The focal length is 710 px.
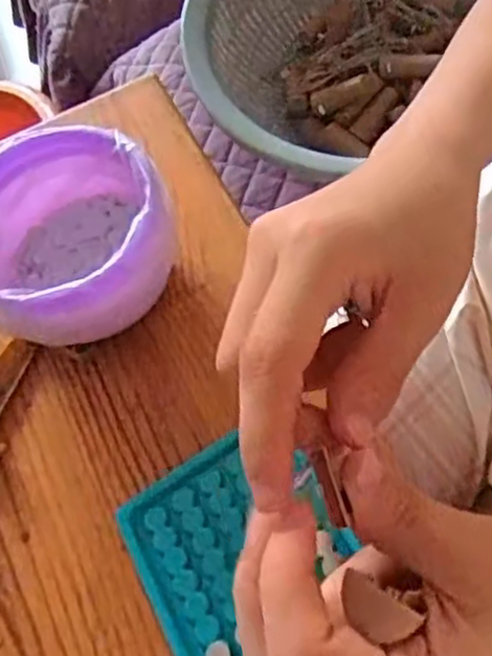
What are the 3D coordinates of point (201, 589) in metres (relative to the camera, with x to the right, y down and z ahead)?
(-0.018, 0.120, 0.387)

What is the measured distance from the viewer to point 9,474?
43.8cm

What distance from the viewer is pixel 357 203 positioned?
21.0 cm

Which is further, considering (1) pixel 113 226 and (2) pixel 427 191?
(1) pixel 113 226

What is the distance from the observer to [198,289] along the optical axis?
46.2cm

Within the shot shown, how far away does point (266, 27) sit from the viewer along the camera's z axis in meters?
0.595

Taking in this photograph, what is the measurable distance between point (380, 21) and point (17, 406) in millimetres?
390

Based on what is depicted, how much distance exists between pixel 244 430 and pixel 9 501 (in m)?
0.274

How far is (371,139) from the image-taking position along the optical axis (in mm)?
558

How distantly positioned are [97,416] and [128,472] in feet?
0.118

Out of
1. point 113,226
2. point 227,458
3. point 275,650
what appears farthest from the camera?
point 113,226

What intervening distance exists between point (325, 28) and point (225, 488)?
39.2cm

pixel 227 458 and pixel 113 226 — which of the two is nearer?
pixel 227 458

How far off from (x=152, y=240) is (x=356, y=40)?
28.2 centimetres

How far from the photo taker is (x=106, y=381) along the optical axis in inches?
17.44

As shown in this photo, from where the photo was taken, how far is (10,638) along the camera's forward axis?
1.327 feet

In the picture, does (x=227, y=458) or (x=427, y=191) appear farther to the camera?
(x=227, y=458)

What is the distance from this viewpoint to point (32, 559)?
418 mm

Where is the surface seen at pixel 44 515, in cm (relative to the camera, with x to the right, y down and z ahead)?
(-10.2, 9.2, 42.6)

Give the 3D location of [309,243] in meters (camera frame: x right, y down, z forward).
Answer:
(0.018, -0.024, 0.202)

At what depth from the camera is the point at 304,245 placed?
0.202 m

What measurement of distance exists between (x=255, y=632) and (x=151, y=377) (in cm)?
24.8

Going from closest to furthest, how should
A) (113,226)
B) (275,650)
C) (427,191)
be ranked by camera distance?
(275,650) < (427,191) < (113,226)
